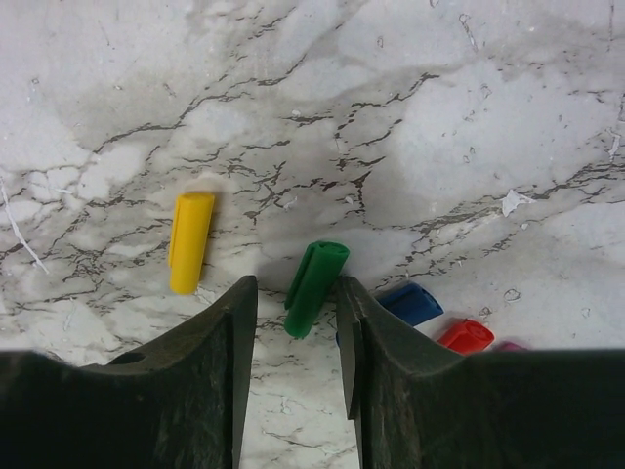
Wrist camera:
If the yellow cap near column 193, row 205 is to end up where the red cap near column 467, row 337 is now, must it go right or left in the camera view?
right
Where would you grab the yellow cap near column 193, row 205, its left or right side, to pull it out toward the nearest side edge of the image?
left
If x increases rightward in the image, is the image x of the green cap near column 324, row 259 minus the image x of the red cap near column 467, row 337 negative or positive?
negative
